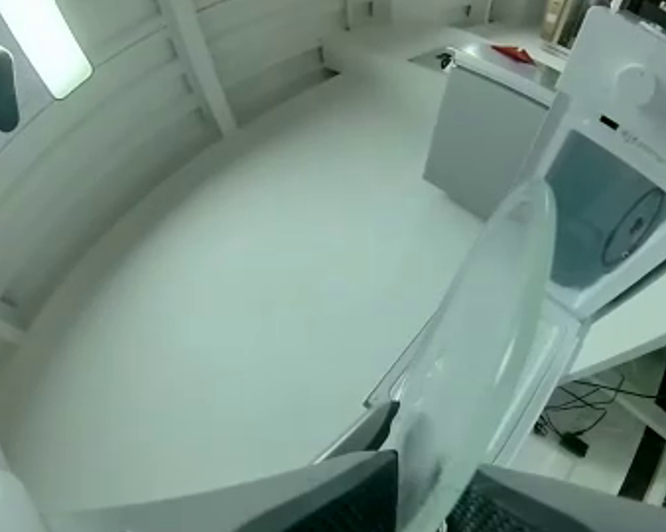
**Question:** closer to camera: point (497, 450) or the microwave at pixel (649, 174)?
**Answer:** The microwave at pixel (649, 174).

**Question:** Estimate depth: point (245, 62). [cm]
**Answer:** Roughly 186.4 cm.

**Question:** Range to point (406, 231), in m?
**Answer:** Roughly 1.283 m.

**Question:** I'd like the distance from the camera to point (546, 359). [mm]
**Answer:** Roughly 399 mm.

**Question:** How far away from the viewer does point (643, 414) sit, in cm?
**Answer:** Roughly 56.6 cm.

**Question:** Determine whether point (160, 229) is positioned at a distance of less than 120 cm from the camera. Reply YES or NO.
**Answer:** NO.

